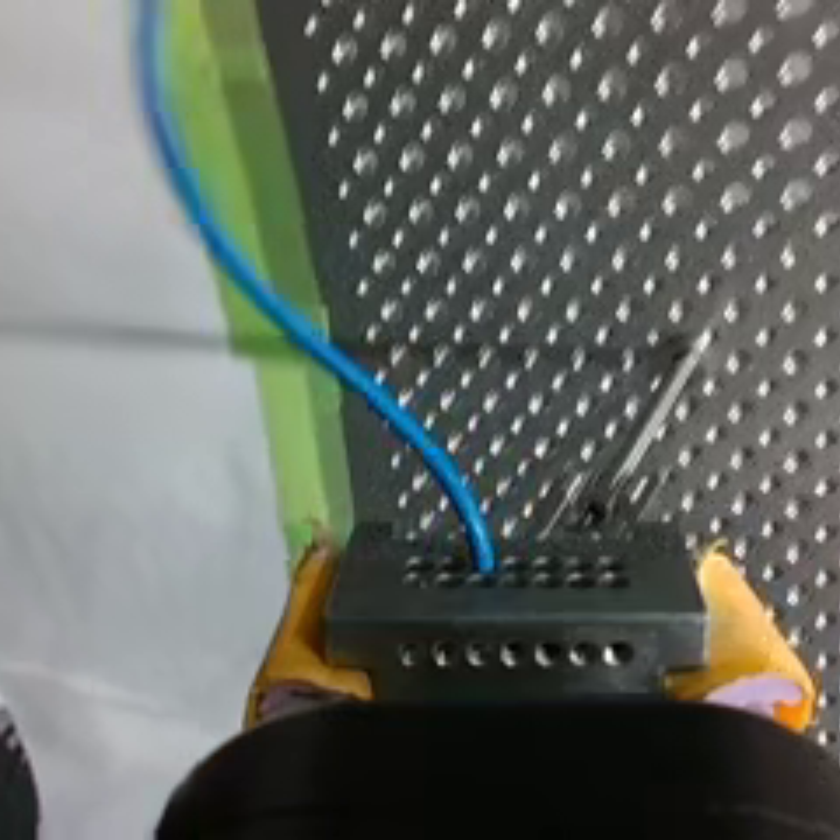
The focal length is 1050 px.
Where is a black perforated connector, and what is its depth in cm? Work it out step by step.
Pixel: (516, 607)
Opposite edges: (327, 614), (705, 614)
Apparent span = 705 - 327 = 378 px
Physical span: about 4.0 cm
Distance from the camera = focal length * physical span / apparent span = 1050 * 4.0 / 378 = 11.1 cm
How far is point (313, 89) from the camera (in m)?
0.399
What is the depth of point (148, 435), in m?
0.516
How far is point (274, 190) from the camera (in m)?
0.425
